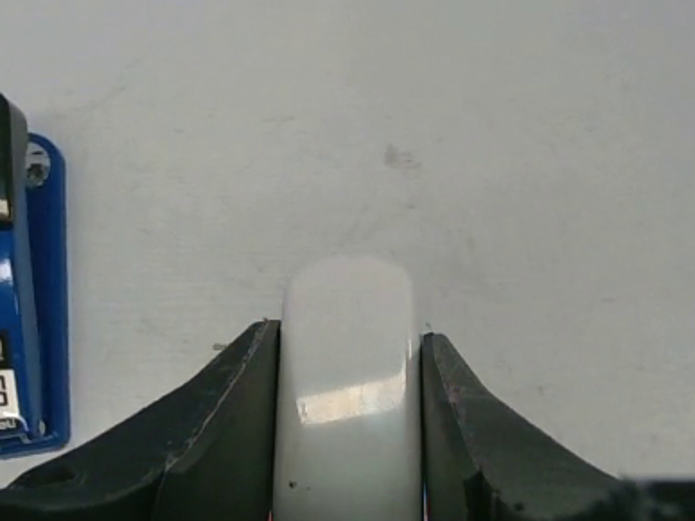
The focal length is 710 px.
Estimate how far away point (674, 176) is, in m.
0.378
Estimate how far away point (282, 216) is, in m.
0.347
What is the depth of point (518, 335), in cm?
33.7
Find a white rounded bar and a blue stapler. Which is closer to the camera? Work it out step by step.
White rounded bar: pixel (347, 444), depth ~ 12.8 cm
Blue stapler: pixel (4, 175), depth ~ 28.1 cm
Compare the depths: 12.8 < 28.1
Answer: white rounded bar
